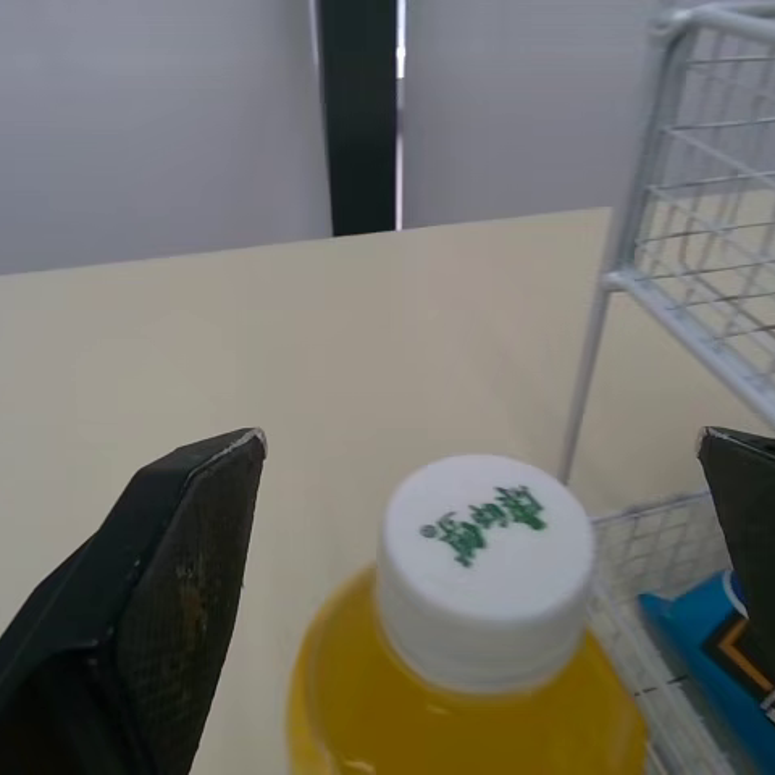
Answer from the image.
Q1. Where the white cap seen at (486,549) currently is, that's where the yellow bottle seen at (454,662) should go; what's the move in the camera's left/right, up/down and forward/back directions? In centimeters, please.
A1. right 0.4 / up 1.4 / forward 0.1

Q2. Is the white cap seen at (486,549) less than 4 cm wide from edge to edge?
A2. yes

